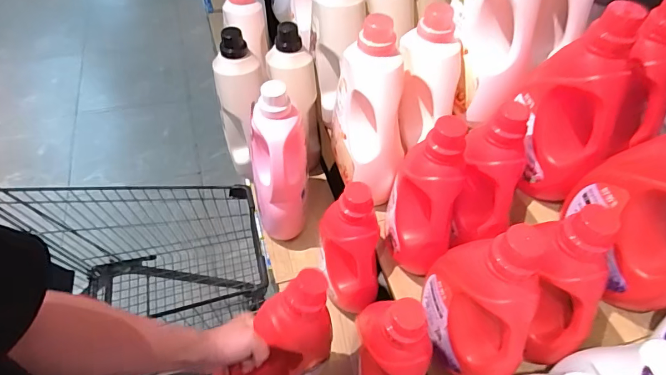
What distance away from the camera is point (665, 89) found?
2.136 ft

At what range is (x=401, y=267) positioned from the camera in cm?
83.3

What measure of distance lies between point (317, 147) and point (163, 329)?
70.5 cm

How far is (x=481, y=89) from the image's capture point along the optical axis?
834 millimetres

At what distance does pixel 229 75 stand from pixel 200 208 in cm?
41.8

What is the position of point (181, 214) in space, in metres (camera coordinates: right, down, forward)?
(-0.437, 0.079, 1.206)

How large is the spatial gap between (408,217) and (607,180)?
0.999 ft

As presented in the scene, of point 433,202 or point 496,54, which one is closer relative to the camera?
point 433,202

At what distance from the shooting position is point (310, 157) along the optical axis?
1157 mm

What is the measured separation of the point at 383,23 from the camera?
0.731 m

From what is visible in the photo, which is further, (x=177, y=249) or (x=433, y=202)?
(x=177, y=249)

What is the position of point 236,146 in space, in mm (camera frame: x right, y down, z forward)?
(-254, -107, 1095)

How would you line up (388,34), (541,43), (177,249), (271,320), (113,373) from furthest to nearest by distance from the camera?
(177,249)
(541,43)
(388,34)
(271,320)
(113,373)

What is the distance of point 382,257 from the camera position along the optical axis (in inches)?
33.81

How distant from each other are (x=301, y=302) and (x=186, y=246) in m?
0.861

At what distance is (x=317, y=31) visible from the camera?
96.7 cm

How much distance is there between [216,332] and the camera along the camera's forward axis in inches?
22.99

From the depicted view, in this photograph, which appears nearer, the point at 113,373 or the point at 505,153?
the point at 113,373

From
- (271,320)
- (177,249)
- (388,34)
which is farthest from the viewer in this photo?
(177,249)

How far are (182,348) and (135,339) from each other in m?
0.068

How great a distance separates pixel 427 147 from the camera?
654 mm

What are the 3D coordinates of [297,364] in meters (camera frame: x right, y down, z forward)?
(-0.056, 0.275, 0.648)

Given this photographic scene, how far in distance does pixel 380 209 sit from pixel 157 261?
0.813 meters
